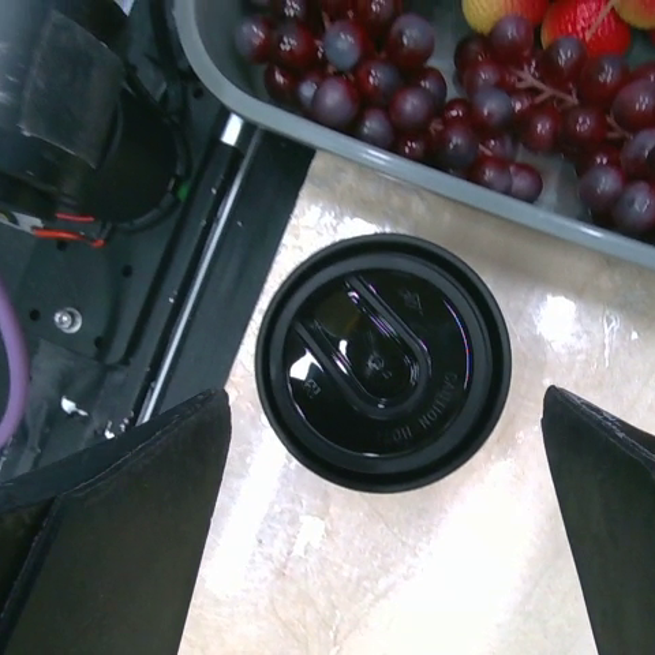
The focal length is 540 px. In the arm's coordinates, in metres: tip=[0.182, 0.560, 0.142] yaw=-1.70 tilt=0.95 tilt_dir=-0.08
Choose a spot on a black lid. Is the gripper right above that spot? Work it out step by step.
Black lid: pixel (384, 351)
Spot straight below the gripper: (392, 395)
Offset right in the picture ≈ -0.003 m
Offset up in the picture ≈ 0.016 m
Picture right, in the arm's axes = (cos(yaw), sin(yaw)) = (cos(-1.70), sin(-1.70)) = (-0.129, -0.992)
Picture up, in the arm's axes = (-sin(yaw), cos(yaw)) = (0.992, -0.129)
Move = offset right · picture right + offset up · picture up = -0.003 · (-0.129, -0.992) + 0.016 · (0.992, -0.129) = (0.016, 0.001) m
Target = tip + move = (0.182, 0.560) + (0.016, 0.001) = (0.198, 0.561) m
Length of the move = √(0.016² + 0.001²) = 0.016 m
Lined up (within 0.02 m)? 0.016 < 0.02, so yes
